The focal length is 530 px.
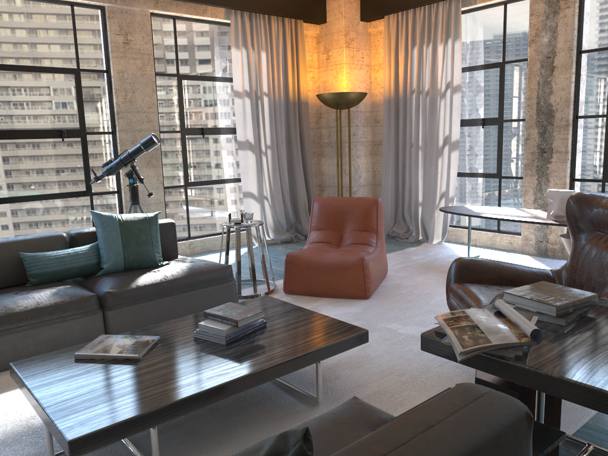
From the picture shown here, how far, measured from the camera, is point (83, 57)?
528 cm

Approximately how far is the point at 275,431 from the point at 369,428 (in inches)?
31.8

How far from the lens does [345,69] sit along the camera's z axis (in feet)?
22.3

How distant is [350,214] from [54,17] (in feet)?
11.2

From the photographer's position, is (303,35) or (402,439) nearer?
(402,439)

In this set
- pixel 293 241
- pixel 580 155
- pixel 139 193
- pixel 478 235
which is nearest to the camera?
pixel 580 155

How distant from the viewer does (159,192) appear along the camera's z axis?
19.3 ft

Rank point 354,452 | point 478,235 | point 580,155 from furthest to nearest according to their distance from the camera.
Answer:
point 478,235 > point 580,155 > point 354,452

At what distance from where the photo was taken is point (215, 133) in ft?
20.8

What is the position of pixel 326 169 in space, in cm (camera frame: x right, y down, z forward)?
(32, -81, 730)

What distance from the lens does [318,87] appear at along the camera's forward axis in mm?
7210

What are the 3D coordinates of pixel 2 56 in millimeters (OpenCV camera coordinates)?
(-2763, -1571, 4829)

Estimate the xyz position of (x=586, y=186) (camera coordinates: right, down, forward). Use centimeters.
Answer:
(283, -41, 529)

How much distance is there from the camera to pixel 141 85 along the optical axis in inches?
221

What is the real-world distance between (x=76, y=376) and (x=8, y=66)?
12.3ft

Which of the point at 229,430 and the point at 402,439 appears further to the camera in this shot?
the point at 229,430

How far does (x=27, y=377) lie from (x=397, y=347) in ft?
6.68

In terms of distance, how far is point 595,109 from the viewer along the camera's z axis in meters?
5.13

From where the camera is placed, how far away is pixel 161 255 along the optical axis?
428cm

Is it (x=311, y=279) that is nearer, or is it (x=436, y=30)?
(x=311, y=279)

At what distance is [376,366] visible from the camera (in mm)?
3028

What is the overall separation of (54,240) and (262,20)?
3.91m

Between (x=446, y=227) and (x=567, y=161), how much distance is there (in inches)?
59.4
